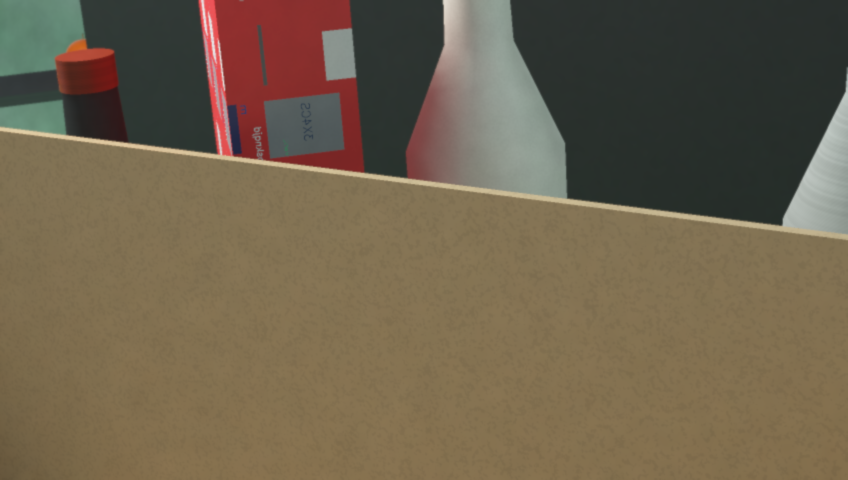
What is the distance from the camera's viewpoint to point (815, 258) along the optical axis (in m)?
0.432

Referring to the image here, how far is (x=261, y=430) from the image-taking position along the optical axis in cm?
59.6

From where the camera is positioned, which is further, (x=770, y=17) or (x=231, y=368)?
(x=770, y=17)

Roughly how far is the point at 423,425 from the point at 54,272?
201 mm

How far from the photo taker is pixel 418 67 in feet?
3.471

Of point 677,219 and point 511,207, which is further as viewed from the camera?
point 511,207

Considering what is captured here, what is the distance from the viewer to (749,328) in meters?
0.453

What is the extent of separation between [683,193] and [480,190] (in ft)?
1.613

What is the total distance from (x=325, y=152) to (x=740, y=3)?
40.5 cm

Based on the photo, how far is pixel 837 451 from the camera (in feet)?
1.475

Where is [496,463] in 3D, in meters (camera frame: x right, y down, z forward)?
(0.027, 0.084, 0.530)

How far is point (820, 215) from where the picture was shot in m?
0.517

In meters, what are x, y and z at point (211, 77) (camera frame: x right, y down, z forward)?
(-0.108, -0.082, 0.711)

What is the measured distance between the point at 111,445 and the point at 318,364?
146 millimetres

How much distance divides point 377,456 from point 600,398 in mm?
111

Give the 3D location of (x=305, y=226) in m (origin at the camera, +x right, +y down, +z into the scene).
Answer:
(-0.046, -0.005, 0.545)

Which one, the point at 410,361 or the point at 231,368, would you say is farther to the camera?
the point at 231,368

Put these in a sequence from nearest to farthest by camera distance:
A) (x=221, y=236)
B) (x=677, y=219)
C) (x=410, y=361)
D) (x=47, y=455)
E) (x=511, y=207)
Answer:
(x=677, y=219)
(x=511, y=207)
(x=410, y=361)
(x=221, y=236)
(x=47, y=455)

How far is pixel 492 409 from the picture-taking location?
52.2 centimetres

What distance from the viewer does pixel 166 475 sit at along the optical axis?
641 millimetres

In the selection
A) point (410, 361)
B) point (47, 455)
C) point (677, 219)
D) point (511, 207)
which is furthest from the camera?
point (47, 455)

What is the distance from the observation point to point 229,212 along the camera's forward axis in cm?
56.5

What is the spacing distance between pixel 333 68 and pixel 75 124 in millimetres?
198
